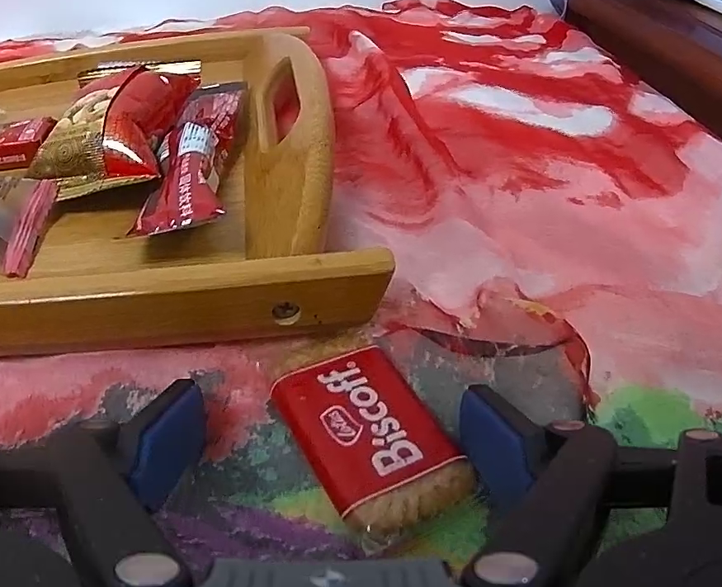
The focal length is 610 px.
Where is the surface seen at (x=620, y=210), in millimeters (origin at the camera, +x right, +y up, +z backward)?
(111, 33, -244)

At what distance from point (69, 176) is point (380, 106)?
0.157 m

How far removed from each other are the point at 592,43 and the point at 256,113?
373 millimetres

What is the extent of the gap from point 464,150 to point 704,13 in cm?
40.3

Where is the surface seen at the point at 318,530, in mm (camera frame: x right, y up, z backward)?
(-10, -58, -141)

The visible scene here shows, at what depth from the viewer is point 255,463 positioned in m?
0.155

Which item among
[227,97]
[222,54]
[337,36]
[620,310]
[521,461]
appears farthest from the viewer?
[337,36]

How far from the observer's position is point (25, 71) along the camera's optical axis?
0.333m

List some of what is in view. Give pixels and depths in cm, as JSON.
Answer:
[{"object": "Biscoff packet", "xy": [379, 442], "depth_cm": 15.1}]

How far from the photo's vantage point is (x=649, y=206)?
250 mm

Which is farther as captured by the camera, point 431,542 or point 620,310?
point 620,310

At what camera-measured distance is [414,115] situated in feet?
0.922

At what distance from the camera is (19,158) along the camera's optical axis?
247mm

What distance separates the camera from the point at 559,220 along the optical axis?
0.769ft

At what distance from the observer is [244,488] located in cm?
15.0

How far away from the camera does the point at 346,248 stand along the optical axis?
214 mm

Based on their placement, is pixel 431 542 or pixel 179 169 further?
pixel 179 169

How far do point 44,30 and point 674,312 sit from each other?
0.672 metres
